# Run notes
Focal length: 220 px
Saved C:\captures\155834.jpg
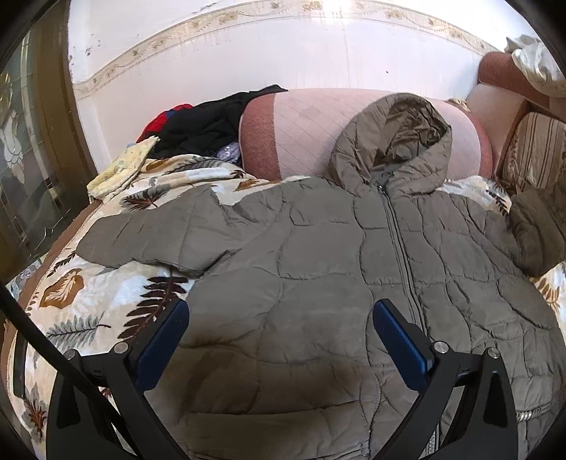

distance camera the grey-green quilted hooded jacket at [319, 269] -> 9.4 in.
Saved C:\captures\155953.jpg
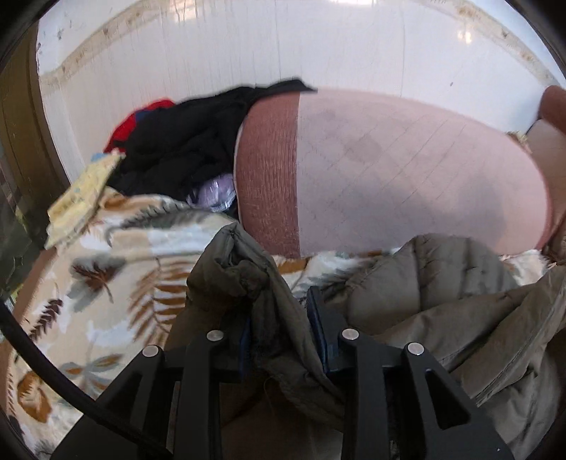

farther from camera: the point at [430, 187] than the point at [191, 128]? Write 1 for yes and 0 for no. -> 0
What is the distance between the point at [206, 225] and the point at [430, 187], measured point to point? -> 13.4 in.
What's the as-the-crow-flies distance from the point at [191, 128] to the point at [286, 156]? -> 8.9 in.
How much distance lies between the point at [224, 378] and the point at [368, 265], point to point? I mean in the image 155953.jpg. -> 10.9 in.
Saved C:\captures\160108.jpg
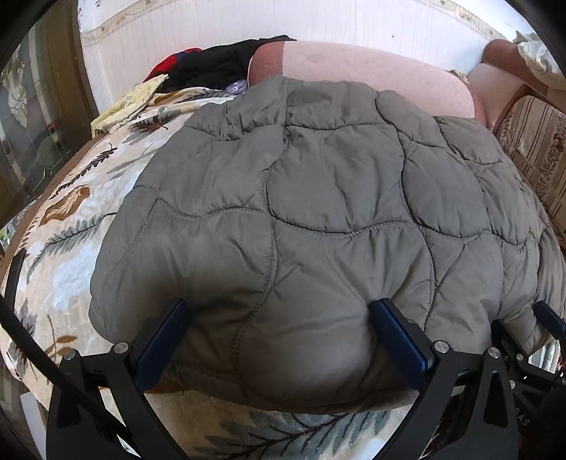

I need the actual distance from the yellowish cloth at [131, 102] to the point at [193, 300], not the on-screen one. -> 30.6 in.
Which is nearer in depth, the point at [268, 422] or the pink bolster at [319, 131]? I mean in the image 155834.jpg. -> The point at [268, 422].
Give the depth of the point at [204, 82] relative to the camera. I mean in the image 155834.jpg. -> 24.3 in.
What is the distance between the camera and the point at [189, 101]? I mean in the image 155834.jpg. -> 26.1 in.
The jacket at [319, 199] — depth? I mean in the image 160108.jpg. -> 4.8 in.
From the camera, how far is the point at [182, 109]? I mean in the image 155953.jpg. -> 15.1 in.
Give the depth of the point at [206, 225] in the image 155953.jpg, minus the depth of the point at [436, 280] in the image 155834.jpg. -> 4.7 in.
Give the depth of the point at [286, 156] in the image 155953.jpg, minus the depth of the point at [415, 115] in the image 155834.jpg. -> -3.5 in.
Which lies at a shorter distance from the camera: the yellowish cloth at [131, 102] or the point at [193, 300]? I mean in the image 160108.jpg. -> The point at [193, 300].
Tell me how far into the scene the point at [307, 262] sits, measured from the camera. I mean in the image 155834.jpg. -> 9.8 in.
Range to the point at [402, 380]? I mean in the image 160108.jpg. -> 2.9 in.
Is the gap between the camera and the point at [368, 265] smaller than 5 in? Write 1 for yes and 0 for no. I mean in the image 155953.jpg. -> 0
